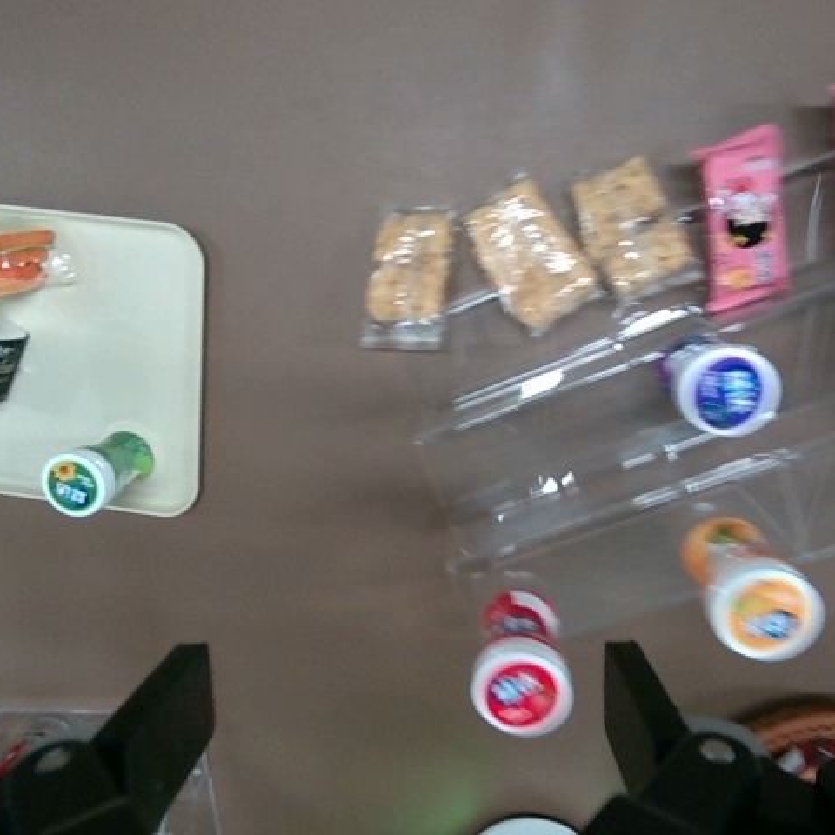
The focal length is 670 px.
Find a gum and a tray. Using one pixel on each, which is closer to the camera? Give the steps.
Gum: pixel (94, 475), depth ≈ 53.6 cm
Tray: pixel (120, 313), depth ≈ 59.2 cm
Depths: 53.6 < 59.2
Answer: gum
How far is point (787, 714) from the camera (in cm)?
61.2
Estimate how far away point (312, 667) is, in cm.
65.9
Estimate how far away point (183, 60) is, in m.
0.542
